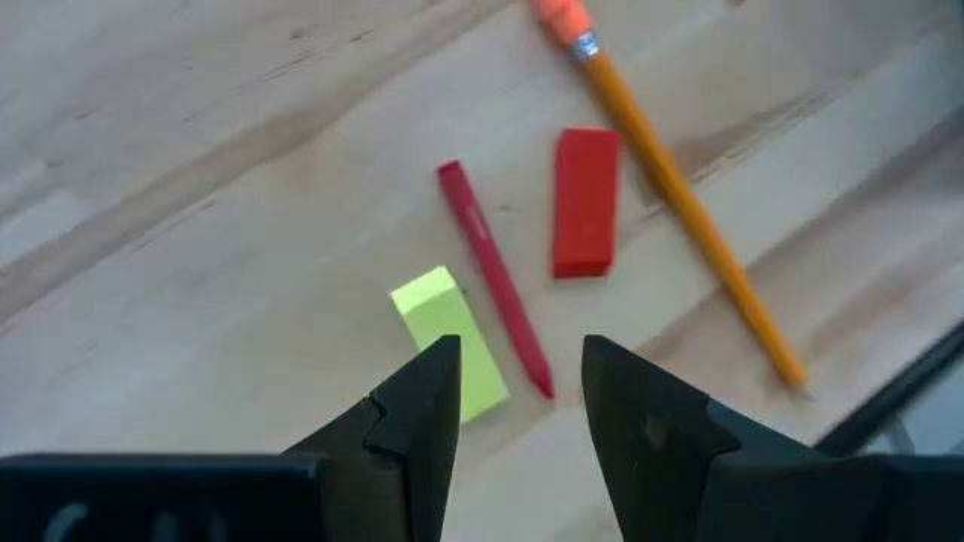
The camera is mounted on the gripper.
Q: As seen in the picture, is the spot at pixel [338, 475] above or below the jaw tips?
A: In the picture, the spot at pixel [338, 475] is below the jaw tips.
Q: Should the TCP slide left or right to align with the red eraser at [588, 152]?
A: Pretty sure it's right.
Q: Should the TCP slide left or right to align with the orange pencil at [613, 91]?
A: Pretty sure it's right.
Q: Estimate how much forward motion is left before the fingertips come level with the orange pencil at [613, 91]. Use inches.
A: Roughly 3.0 inches ahead of the tips.
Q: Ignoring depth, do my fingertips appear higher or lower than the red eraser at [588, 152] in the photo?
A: The fingertips are lower in the photo.
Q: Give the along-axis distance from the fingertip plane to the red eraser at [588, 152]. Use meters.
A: Still 0.070 meters.
